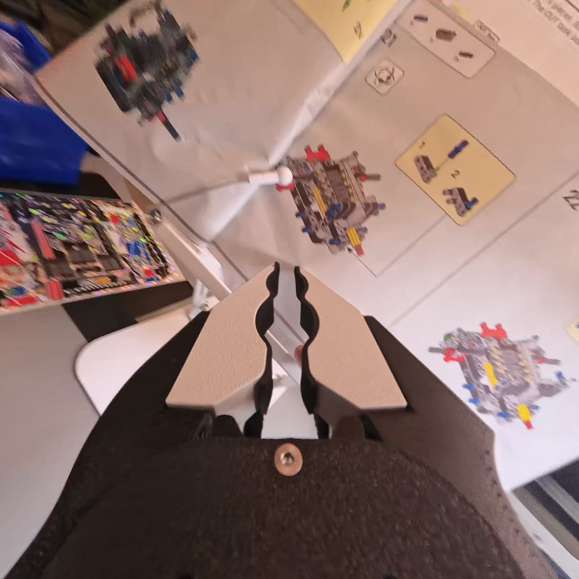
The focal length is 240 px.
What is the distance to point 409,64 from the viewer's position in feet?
0.440

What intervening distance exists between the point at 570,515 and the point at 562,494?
0.015 m

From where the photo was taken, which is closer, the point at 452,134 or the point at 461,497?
the point at 461,497

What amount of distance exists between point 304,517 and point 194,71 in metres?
0.204

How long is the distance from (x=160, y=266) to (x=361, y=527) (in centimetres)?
36.5

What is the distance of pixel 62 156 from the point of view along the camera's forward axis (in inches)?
11.76

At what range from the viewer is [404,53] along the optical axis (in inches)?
5.27

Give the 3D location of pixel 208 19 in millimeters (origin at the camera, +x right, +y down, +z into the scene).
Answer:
(-47, -155, 140)

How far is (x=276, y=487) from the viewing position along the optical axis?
0.150 feet

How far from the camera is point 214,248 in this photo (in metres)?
0.159

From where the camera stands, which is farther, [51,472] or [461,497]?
[51,472]

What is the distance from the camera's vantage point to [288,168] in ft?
0.486

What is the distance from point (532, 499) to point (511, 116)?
280mm

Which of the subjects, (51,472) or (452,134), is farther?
(51,472)

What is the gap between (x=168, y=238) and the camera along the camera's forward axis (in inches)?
6.33

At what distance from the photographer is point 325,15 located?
0.416 feet

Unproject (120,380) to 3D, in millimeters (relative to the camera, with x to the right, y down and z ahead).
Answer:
(-161, 86, 231)
